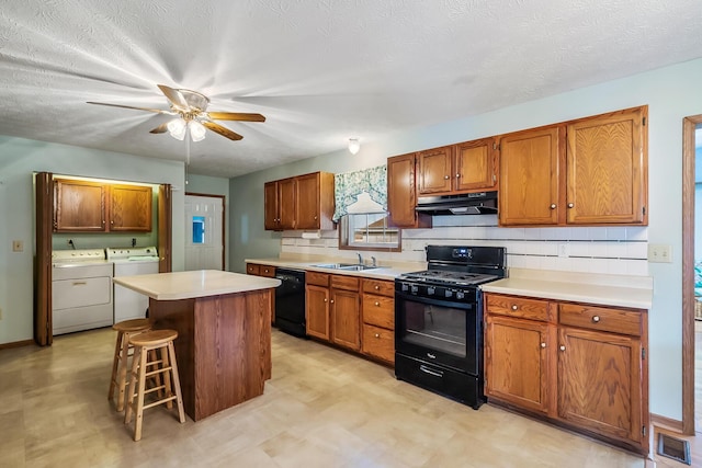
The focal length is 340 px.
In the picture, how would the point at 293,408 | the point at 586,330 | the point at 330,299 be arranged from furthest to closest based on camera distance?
the point at 330,299, the point at 293,408, the point at 586,330

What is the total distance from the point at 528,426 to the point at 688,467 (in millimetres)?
775

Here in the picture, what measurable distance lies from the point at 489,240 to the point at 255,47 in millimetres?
2415

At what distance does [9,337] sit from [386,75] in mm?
4833

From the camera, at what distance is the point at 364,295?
329 centimetres

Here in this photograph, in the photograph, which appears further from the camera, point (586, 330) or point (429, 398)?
point (429, 398)

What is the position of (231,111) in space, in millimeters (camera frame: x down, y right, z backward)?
(-1057, -1024, -2932)

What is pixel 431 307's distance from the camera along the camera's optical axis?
8.91 feet

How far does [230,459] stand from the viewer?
1.90 m

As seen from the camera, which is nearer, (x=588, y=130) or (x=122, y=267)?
(x=588, y=130)

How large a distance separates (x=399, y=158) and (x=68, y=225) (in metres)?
4.26

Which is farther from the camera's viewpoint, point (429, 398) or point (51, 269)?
point (51, 269)

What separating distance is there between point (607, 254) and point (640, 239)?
22 cm

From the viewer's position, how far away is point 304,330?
392 centimetres

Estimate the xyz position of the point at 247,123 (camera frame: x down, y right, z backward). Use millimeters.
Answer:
(-1059, -991, -3256)

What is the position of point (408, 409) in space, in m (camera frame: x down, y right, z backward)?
(1.26, 0.41, -2.45)

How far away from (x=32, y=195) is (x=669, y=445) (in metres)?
6.09

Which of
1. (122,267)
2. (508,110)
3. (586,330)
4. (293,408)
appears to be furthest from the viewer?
(122,267)

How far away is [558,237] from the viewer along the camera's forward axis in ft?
8.85

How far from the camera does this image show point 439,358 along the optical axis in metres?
2.66

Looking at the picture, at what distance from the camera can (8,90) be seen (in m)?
2.53

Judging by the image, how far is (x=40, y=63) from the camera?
2.14 metres

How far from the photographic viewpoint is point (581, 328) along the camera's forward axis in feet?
6.85
